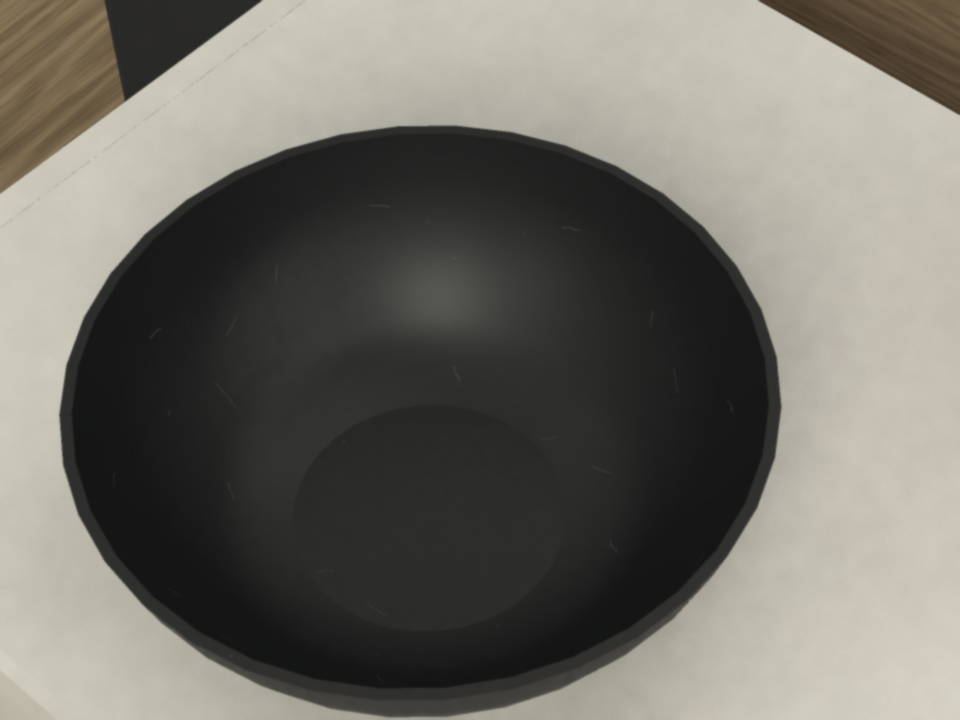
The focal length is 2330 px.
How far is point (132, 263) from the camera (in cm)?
59.4
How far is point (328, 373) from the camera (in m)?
0.634
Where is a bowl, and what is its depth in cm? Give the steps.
Pixel: (420, 418)
Edge pixels: (65, 376), (772, 464)
Apparent span = sqrt((772 - 65)^2 + (464 - 376)^2) = 712 px
True span: about 17.4 cm
Distance from the camera = focal length * true span / apparent span = 2330 * 17.4 / 712 = 56.9 cm
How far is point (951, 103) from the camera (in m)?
0.851
